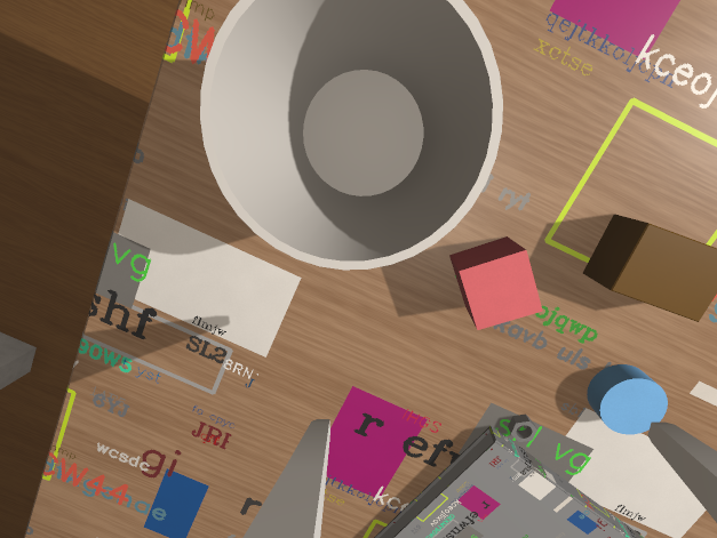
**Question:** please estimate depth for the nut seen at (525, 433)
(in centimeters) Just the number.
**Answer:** 23.6

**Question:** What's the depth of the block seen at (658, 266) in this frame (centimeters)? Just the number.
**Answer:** 18.0

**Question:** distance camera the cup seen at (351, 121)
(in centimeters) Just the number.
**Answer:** 19.5

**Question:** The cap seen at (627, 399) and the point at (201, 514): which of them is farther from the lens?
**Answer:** point at (201, 514)

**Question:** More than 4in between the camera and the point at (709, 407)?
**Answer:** Yes.

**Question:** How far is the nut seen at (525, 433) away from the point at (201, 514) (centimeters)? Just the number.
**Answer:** 21.4

